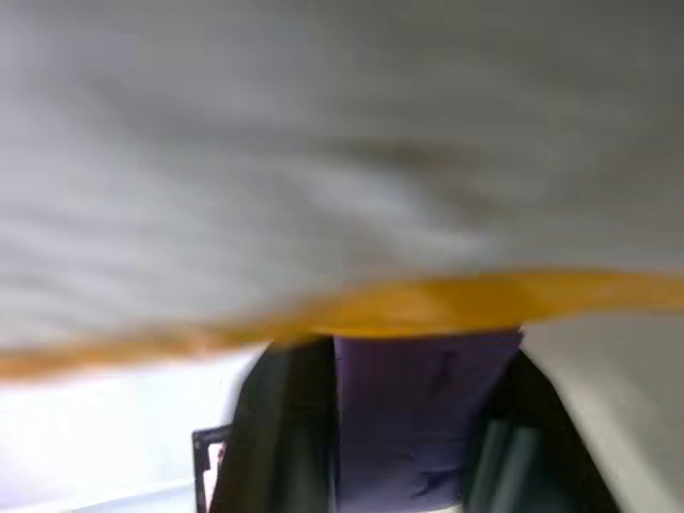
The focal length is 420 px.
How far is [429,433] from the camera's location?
0.066 m

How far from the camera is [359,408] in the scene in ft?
0.212

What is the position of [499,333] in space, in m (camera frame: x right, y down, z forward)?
(0.023, 0.011, 0.062)

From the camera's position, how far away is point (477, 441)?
6.7 cm

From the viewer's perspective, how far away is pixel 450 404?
0.210 feet

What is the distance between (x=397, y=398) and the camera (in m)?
0.064

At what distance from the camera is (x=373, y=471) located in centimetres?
7.0

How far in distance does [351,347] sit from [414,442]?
0.065 feet

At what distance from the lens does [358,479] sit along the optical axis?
0.233 feet

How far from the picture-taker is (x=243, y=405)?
0.198 ft

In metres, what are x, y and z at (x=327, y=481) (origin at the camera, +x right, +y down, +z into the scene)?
(-0.002, 0.035, 0.066)

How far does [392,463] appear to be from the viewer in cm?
6.9

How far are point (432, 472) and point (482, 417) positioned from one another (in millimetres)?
14

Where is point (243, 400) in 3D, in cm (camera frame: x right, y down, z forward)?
(-1.4, 2.1, 6.1)
